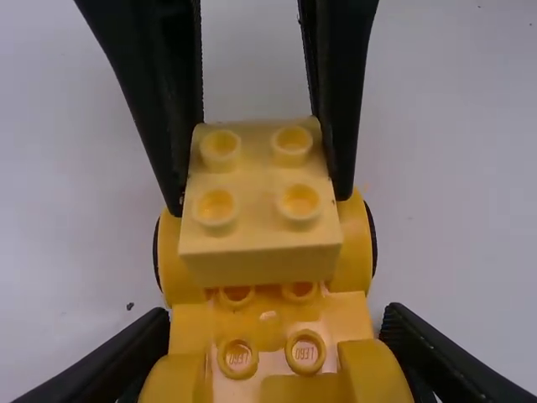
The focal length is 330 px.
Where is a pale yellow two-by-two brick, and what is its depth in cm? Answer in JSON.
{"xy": [260, 181], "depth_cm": 7.3}
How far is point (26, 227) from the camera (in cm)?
12.3
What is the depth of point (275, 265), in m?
0.071
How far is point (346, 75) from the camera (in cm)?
6.0
